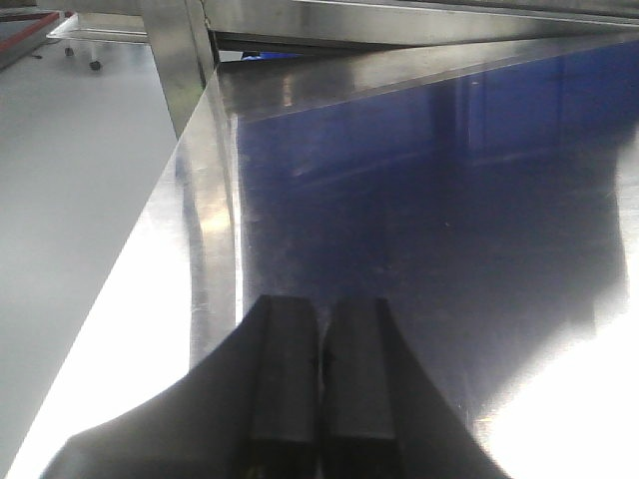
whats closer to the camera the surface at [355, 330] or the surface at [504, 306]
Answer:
surface at [355, 330]
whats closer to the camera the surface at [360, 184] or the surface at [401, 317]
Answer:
surface at [401, 317]
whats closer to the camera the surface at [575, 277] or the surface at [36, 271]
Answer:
surface at [575, 277]
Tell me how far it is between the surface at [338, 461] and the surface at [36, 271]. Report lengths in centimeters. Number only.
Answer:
164.9
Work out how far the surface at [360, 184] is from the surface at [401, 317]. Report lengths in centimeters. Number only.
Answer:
12.3
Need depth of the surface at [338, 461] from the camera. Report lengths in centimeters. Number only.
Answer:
6.8
